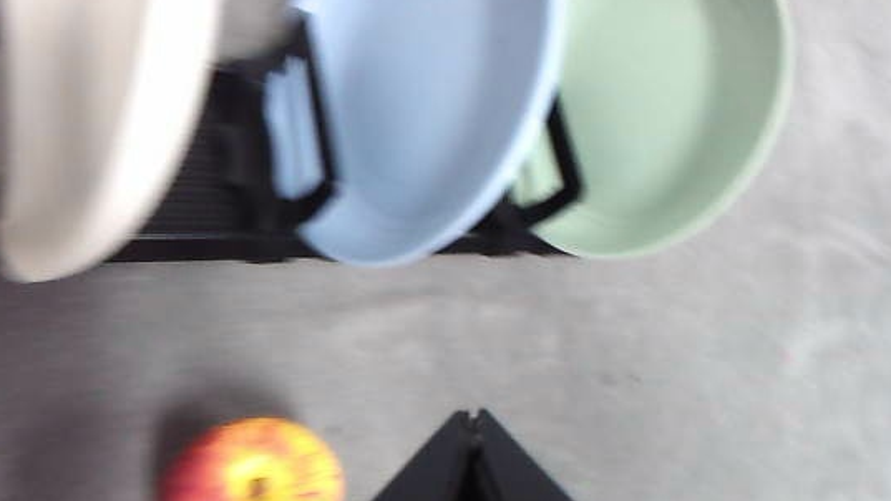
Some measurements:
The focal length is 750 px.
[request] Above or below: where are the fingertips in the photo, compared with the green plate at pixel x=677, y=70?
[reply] The fingertips appear below the green plate at pixel x=677, y=70 in the photo.
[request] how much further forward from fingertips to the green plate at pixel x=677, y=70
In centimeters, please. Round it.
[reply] Close to 36 cm.
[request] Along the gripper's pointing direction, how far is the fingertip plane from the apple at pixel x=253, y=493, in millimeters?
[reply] 151 mm ahead.
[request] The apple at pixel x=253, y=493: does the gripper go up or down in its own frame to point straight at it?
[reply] The gripper should go down.
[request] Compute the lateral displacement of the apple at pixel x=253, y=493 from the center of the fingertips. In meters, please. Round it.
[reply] Something like 0.09 m left.
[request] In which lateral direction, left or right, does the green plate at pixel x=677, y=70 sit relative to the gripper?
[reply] It's right for the green plate at pixel x=677, y=70.
